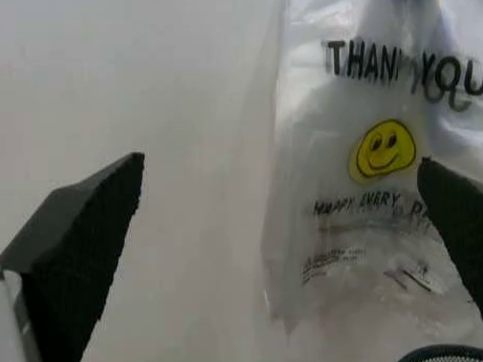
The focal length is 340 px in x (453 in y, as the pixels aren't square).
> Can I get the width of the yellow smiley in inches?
2.5 inches
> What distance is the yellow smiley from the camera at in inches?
17.2 inches
